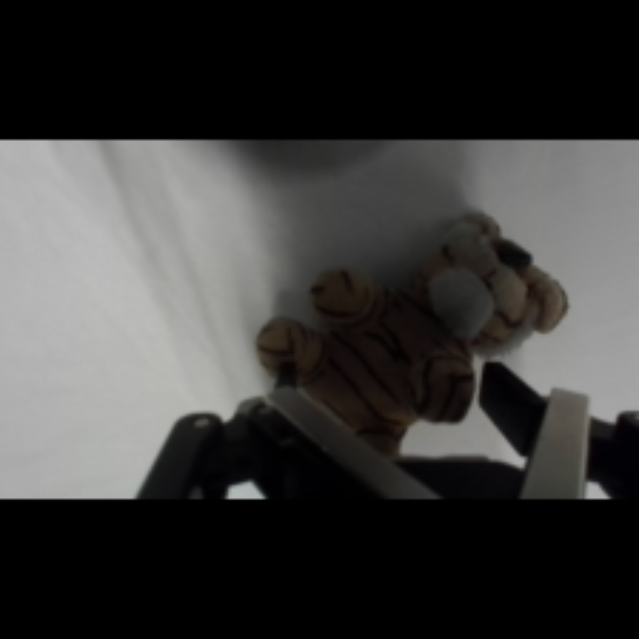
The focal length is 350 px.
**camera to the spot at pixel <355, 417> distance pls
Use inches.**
approximately 5.7 inches

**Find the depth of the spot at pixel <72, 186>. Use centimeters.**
approximately 18.7 centimeters

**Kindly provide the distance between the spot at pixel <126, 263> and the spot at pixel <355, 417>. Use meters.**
approximately 0.155 meters

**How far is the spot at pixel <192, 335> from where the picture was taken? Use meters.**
approximately 0.207 meters

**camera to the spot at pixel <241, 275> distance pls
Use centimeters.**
approximately 19.6 centimeters

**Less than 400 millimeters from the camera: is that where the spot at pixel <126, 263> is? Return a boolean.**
true

